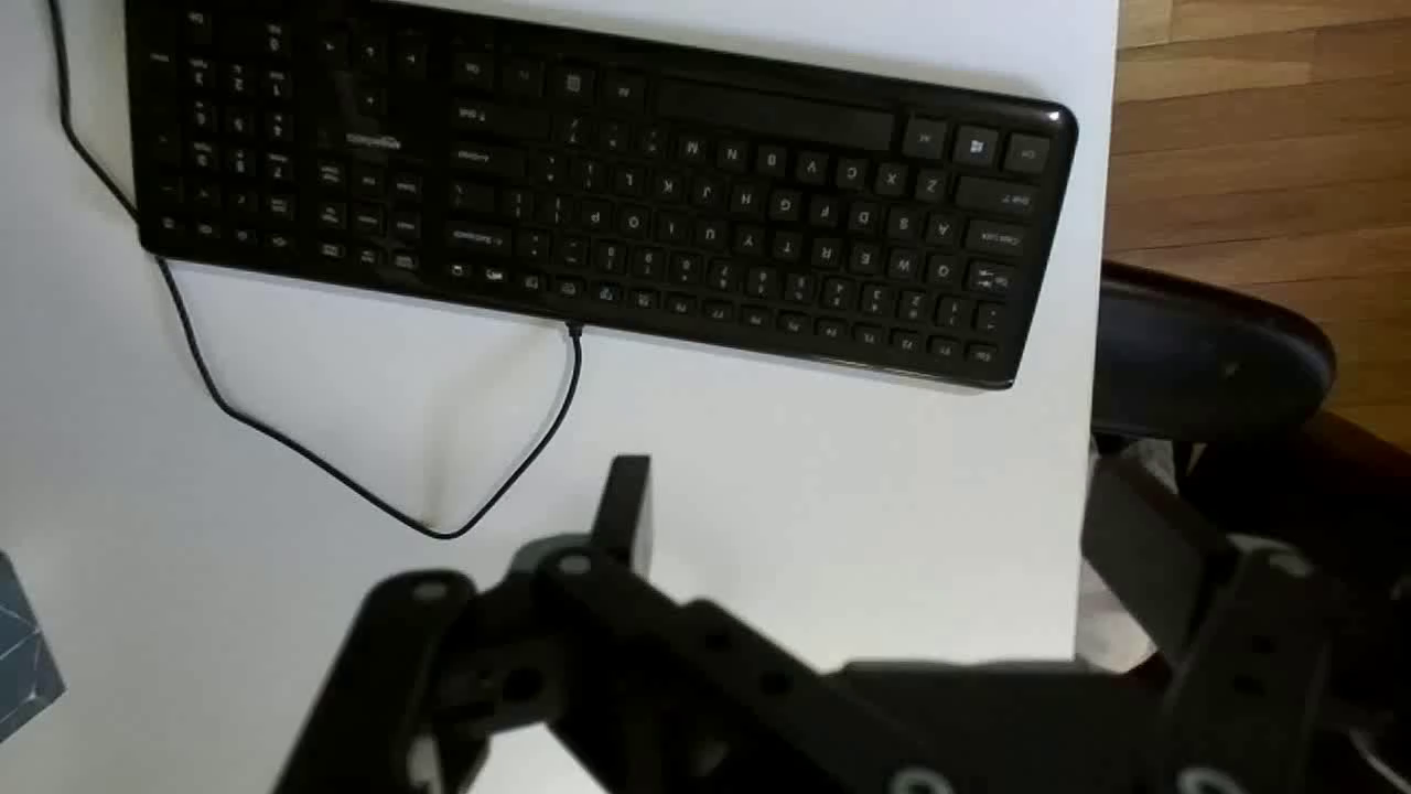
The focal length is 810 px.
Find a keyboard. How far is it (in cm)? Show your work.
Pixel: (606, 186)
Endpoints: (130, 108), (1050, 250)
Span in pixels = √((1050 - 130)² + (250 - 108)²) = 931 px
Physical span ≈ 44.9 cm
Depth = focal length · physical span / span in pixels = 810 · 44.9 / 931 = 39.1 cm
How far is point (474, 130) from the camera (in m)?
0.387
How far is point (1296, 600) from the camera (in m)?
0.106
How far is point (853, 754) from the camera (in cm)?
7.3
